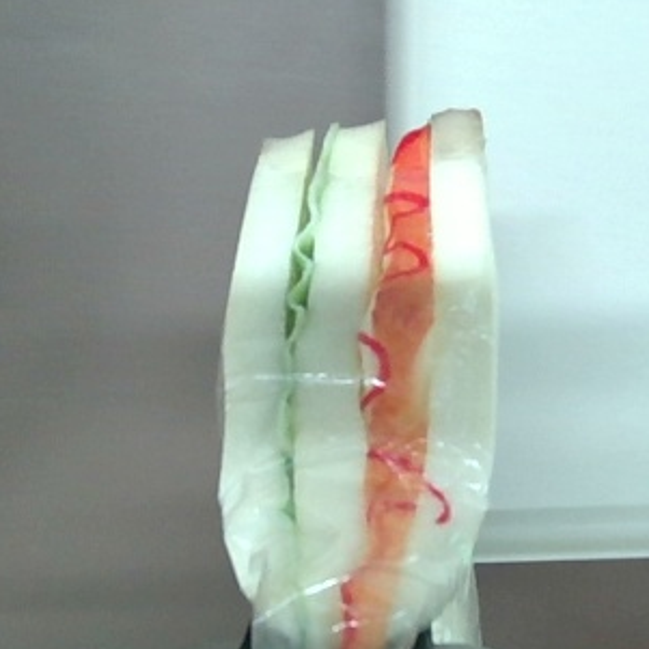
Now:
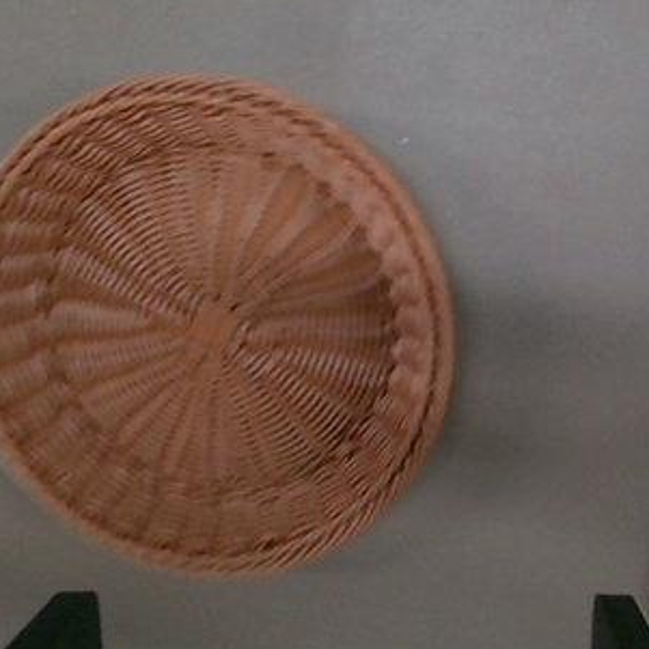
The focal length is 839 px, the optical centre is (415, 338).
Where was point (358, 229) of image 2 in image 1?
out of view
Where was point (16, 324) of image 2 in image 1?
out of view
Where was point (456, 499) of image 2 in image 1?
[16, 388]
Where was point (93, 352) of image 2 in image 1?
out of view
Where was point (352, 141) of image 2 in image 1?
out of view
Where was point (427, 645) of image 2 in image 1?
[43, 644]
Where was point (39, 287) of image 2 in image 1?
out of view
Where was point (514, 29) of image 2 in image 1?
out of view
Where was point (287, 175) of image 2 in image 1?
out of view
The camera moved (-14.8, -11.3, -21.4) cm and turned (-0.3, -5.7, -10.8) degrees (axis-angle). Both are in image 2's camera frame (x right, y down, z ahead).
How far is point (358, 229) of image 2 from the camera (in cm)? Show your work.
Match in image 1: out of view, so can't triangulate
Estimated depth ≈ 49.9 cm
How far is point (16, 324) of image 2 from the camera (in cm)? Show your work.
Match in image 1: out of view, so can't triangulate
Estimated depth ≈ 51.3 cm
